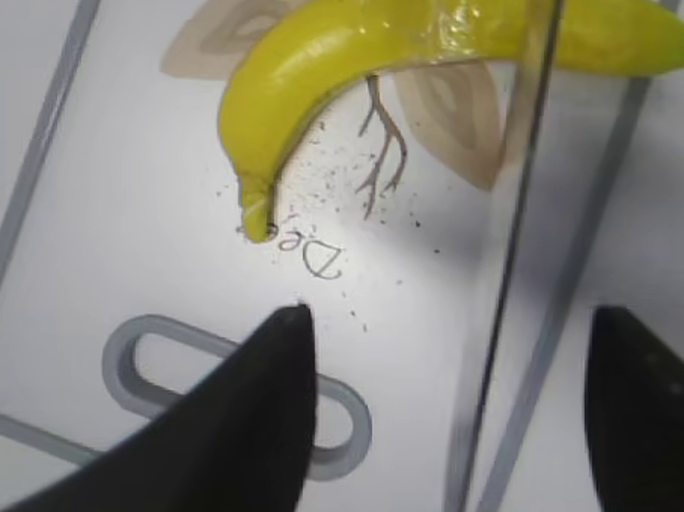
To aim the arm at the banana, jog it 0 centimetres left and 3 centimetres up.
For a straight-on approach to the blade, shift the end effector 3 centimetres right and 2 centimetres up.
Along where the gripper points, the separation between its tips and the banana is 17 centimetres.
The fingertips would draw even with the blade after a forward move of 16 centimetres.
